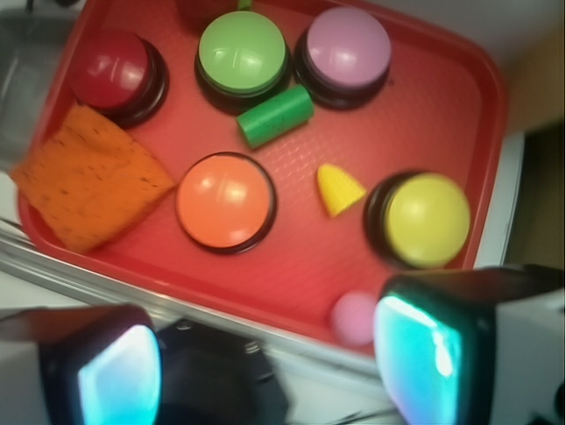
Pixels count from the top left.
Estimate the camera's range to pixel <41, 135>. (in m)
approximately 0.240 m

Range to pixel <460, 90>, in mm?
approximately 268 mm

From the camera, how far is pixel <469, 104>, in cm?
approximately 26.7 cm

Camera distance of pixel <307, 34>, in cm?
approximately 23.4 cm

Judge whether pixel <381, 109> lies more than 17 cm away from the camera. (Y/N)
Y

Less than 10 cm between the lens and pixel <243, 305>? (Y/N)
N

